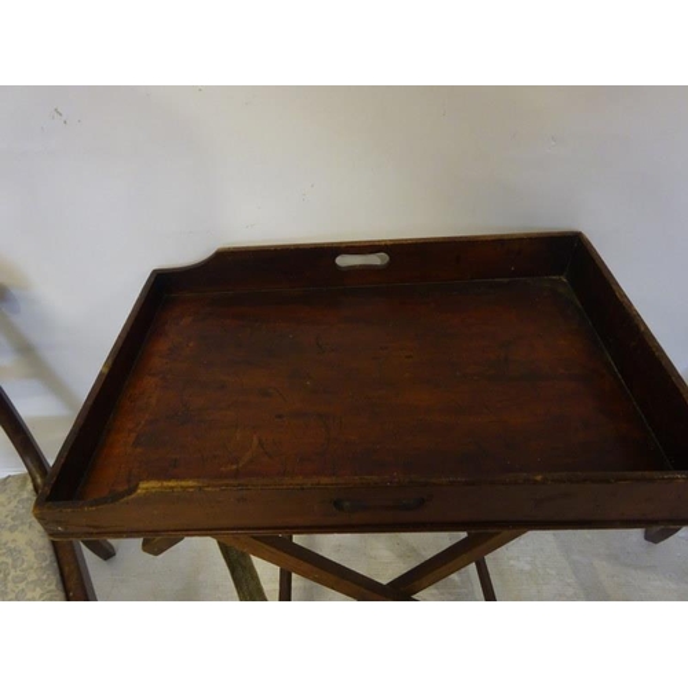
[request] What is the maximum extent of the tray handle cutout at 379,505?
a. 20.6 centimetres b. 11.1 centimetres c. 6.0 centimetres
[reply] b.
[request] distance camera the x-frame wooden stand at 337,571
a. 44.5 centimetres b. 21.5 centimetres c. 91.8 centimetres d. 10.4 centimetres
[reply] c.
